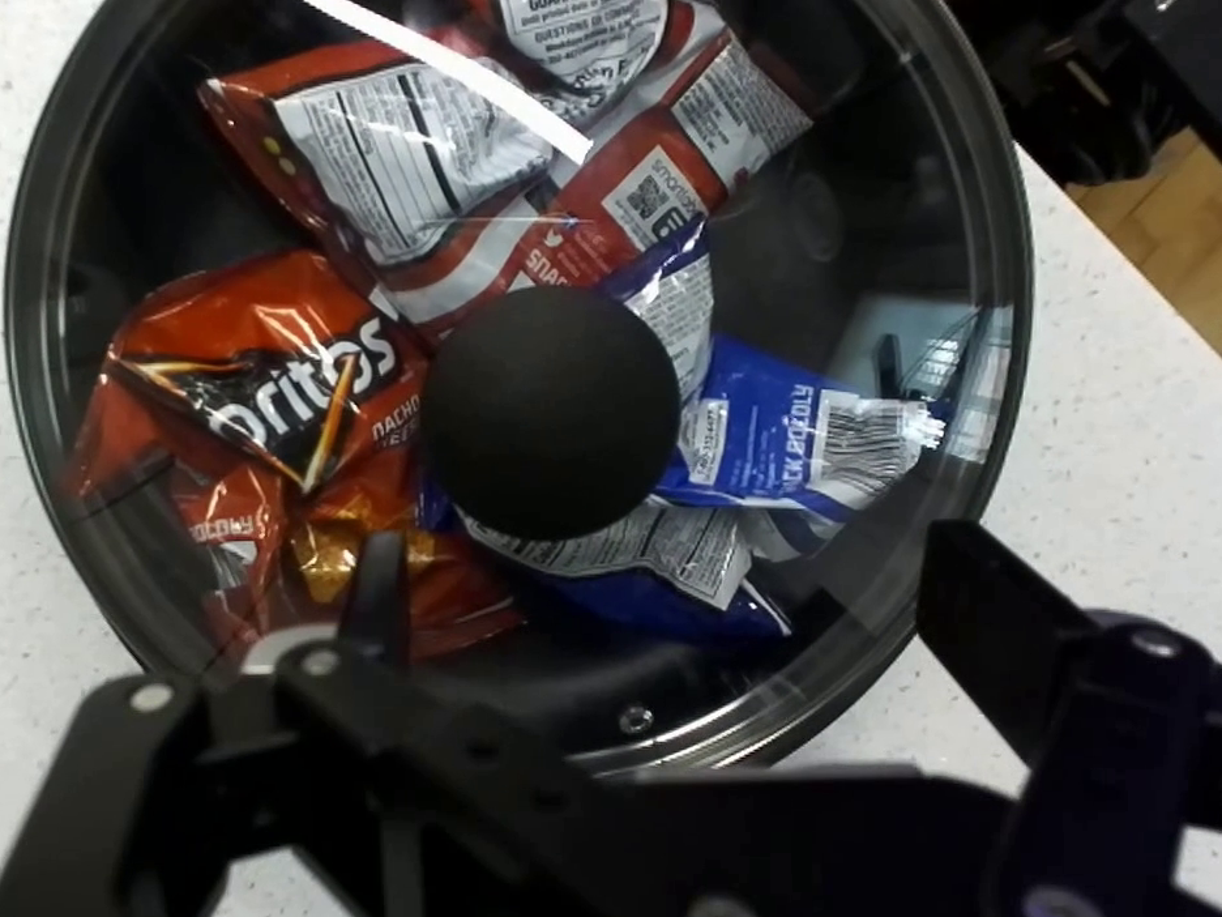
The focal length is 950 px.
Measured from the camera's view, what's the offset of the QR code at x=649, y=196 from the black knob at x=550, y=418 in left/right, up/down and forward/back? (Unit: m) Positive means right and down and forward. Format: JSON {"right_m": 0.034, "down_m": -0.068, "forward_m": 0.073}
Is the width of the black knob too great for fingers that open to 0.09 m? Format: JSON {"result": false}
